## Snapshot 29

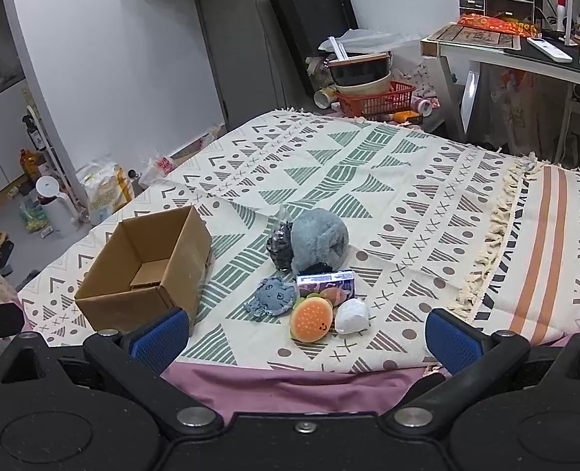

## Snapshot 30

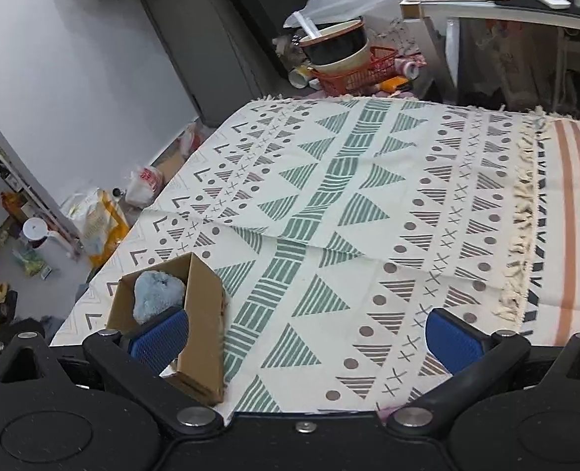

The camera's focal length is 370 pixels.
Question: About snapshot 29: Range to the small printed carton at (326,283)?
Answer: Around 0.453 metres

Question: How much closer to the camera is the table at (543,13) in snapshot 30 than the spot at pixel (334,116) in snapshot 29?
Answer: 0.547 metres

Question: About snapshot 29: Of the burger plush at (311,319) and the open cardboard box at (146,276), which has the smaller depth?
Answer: The burger plush

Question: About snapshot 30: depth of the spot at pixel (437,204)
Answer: Around 0.528 metres

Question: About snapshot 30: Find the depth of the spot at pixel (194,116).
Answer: Around 1.900 metres

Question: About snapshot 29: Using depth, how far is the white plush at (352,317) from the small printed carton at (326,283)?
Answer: Around 0.055 metres

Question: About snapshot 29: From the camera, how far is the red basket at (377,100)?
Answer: Around 0.874 metres

